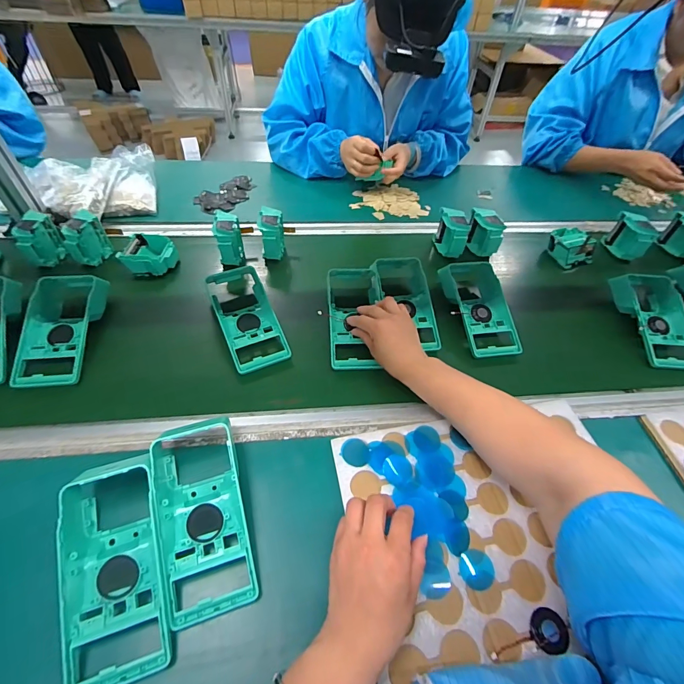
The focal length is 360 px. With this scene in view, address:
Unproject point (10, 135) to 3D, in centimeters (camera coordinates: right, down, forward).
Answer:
(-78.6, -49.1, 85.6)

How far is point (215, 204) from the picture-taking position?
80.6cm

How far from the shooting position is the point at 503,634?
1.094ft

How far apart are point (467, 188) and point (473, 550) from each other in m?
0.964

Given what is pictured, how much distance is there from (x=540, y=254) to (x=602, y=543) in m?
0.639

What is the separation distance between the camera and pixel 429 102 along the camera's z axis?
899mm

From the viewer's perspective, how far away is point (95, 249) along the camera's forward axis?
0.652m

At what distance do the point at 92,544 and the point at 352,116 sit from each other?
975 mm

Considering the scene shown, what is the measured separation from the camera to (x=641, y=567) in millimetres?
242

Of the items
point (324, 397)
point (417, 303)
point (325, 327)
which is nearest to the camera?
point (324, 397)

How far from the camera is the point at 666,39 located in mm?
890

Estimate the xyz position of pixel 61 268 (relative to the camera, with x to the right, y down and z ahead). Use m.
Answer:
(-0.528, -0.138, 0.679)

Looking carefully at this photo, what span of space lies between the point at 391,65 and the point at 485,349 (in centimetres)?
52.9

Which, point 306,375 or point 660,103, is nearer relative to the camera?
point 306,375

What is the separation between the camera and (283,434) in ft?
1.495

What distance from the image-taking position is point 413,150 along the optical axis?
2.965ft

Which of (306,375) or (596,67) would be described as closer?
(306,375)

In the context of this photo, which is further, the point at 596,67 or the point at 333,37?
the point at 596,67

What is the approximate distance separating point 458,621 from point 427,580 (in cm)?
4.0

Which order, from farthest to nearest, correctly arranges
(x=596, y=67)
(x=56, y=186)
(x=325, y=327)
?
1. (x=596, y=67)
2. (x=56, y=186)
3. (x=325, y=327)

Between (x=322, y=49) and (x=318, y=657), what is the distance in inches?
41.92

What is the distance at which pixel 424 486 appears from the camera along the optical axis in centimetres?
41.0

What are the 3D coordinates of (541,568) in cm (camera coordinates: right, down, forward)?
(20.5, 23.3, 37.0)
